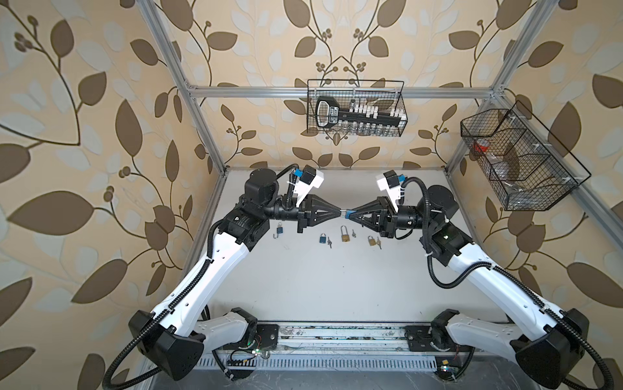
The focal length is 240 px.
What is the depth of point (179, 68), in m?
0.881
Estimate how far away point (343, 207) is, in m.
0.582
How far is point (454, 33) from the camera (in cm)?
78.8
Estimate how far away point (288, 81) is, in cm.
92.3
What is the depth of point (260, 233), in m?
0.510
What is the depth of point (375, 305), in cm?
82.2
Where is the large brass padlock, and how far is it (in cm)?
(345, 237), 97.8 cm
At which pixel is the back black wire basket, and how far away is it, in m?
(350, 108), 0.833 m
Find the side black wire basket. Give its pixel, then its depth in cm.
(512, 151), 81.8 cm
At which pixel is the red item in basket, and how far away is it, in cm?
(482, 145), 89.3 cm
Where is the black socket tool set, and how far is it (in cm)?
(359, 118), 84.7 cm
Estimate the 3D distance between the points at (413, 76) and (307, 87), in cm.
40.3
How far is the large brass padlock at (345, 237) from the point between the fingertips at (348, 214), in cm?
41.6
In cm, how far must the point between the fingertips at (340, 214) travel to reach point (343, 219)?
1.6
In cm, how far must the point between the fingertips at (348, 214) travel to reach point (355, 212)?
1.9
